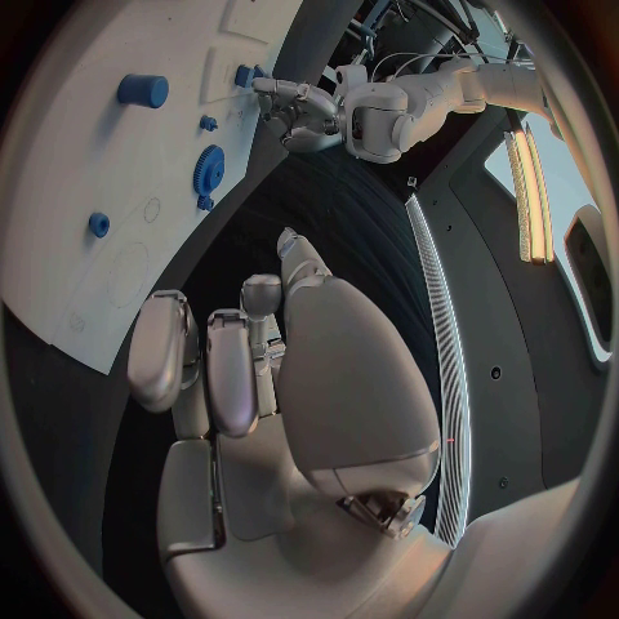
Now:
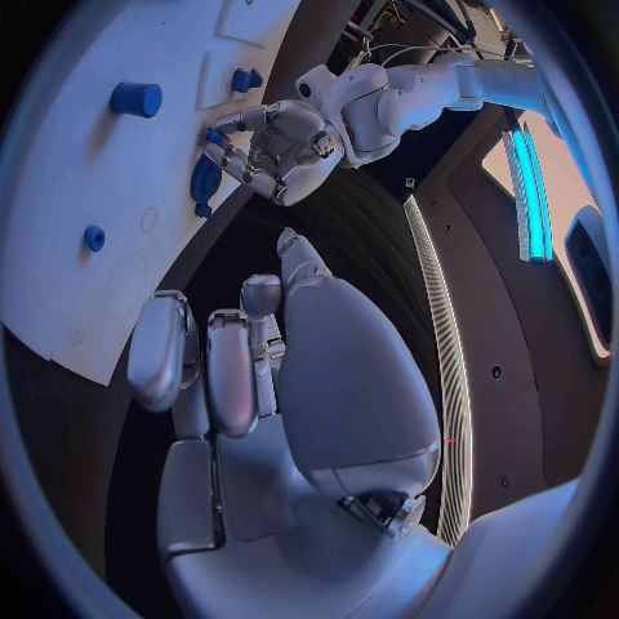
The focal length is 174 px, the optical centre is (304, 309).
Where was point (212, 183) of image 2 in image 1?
[214, 176]
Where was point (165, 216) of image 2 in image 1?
[168, 207]
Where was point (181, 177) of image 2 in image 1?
[184, 169]
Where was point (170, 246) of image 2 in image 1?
[173, 238]
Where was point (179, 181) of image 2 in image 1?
[183, 173]
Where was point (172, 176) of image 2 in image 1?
[175, 167]
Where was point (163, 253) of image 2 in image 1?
[165, 244]
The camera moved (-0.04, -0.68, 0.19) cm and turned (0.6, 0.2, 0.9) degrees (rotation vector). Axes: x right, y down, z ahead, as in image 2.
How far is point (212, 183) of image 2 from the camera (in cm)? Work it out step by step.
Same point in image 1: (214, 176)
Lens distortion: too large to triangulate
Depth by eye ≈ 24.3 cm
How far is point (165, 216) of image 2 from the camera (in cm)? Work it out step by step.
Same point in image 1: (168, 207)
Lens distortion: too large to triangulate
Depth by eye ≈ 19.6 cm
